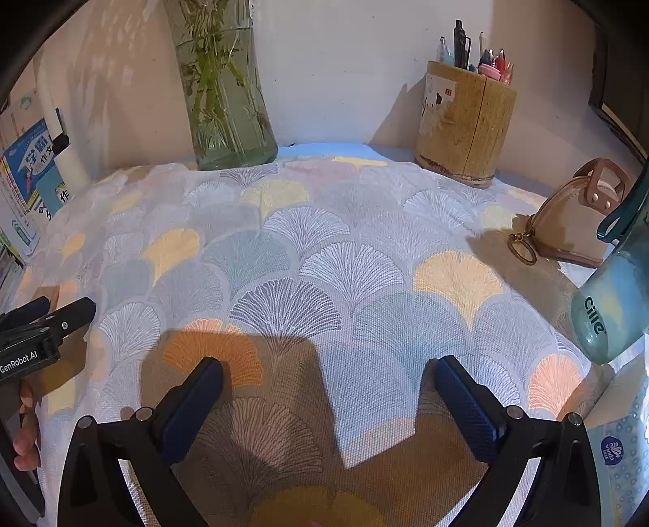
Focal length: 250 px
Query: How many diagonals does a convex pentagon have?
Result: A convex pentagon has five diagonals.
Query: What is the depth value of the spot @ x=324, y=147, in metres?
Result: Estimated at 0.261 metres.
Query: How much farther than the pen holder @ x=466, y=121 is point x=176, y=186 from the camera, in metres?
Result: That's about 0.057 metres.
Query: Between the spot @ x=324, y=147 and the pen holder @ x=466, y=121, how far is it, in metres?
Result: The distance is about 0.163 metres.
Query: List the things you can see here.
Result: Patterned tablecloth, glass vase with stems, wooden pen holder, pens, small brown pouch, teal bottle, tissue-like box, black grippers, part of a hand
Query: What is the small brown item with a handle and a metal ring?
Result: It looks like a small bag or pouch.
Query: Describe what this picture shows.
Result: Black gripper jaws reach over a table covered with a scallop-patterned cloth, with various household items around its edges.
